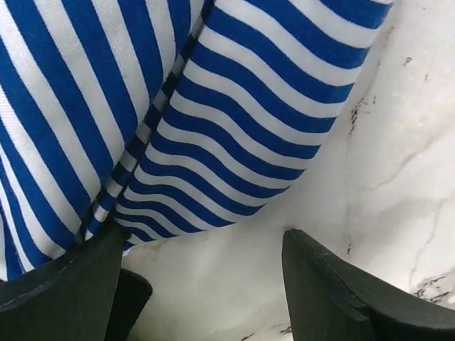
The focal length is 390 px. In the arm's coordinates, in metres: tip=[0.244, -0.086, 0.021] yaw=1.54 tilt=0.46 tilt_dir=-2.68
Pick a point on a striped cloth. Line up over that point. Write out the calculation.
Striped cloth: at (154, 87)
Where the gripper would land: (210, 225)
Offset right in the image ≈ -0.007 m
Offset up in the image ≈ 0.062 m
Image right, in the arm's axes = (cos(yaw), sin(yaw)) = (cos(1.54), sin(1.54)) = (0.031, 1.000)
Image up, in the arm's axes = (-sin(yaw), cos(yaw)) = (-1.000, 0.031)
Move = offset right × image right + offset up × image up = -0.007 × (0.031, 1.000) + 0.062 × (-1.000, 0.031) = (-0.062, -0.005) m
Target = tip + move = (0.244, -0.086) + (-0.062, -0.005) = (0.182, -0.091) m
Distance to move = √((-0.062)² + (-0.005)²) = 0.062 m
Already lined up (within 0.02 m)? 0.062 ≥ 0.02, so no
